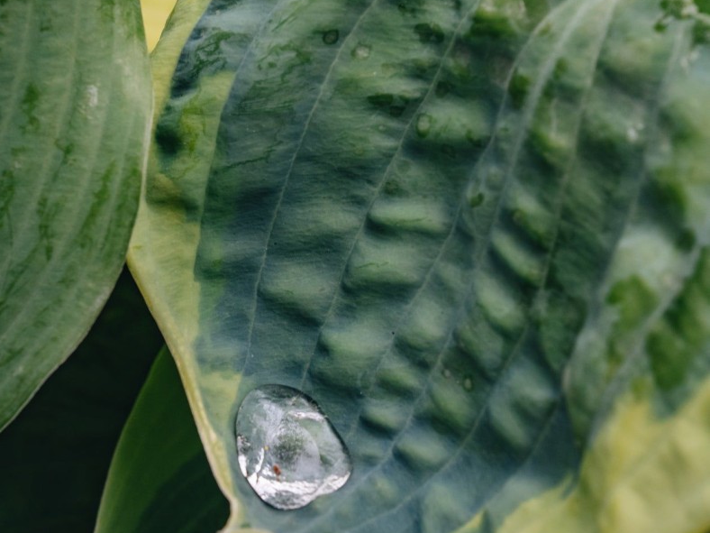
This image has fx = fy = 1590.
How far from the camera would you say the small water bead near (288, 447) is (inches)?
7.0
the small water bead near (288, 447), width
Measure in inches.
0.4
